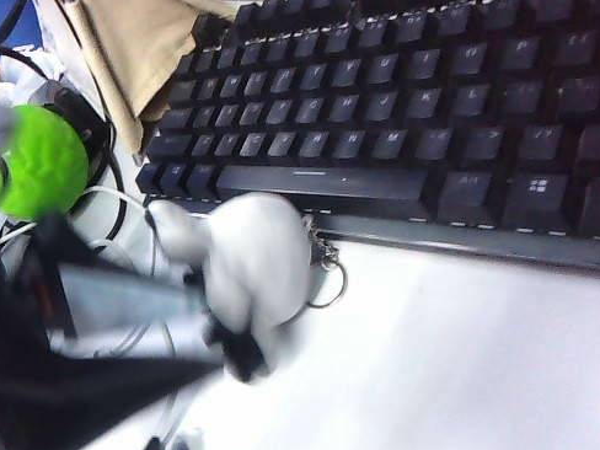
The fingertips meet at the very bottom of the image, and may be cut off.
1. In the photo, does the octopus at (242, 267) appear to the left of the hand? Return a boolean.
false
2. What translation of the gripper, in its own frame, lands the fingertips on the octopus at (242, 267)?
0.016 m right, 0.055 m down and 0.127 m forward
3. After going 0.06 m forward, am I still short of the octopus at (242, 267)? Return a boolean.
true
